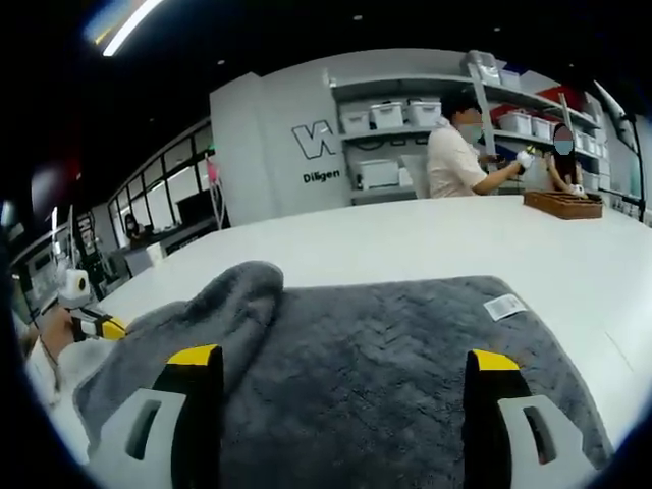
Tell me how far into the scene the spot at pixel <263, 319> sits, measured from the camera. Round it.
approx. 0.23 m
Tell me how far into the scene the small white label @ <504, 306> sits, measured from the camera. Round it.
approx. 0.18 m
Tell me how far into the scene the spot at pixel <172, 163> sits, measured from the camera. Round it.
approx. 3.14 m
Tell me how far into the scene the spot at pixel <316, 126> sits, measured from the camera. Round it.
approx. 2.29 m
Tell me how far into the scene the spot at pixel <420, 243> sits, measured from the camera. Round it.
approx. 0.40 m
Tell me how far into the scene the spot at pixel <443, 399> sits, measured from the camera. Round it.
approx. 0.11 m
